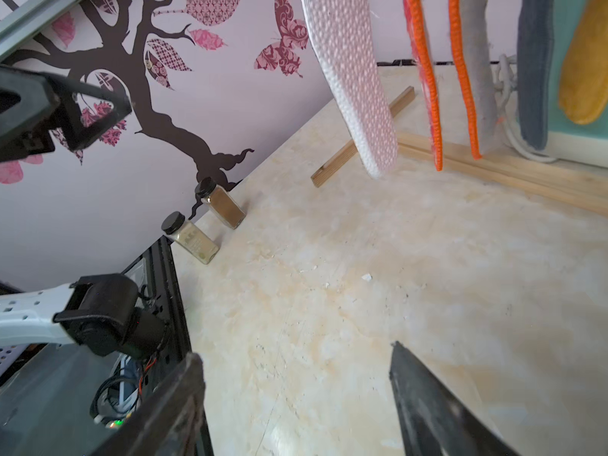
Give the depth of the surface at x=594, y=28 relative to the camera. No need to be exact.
It's about 9 inches away.
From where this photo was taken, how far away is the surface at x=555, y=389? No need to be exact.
I'd say 8 inches.
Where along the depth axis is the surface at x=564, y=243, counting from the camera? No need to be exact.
Around 10 inches.
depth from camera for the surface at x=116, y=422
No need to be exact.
Its depth is about 14 inches.
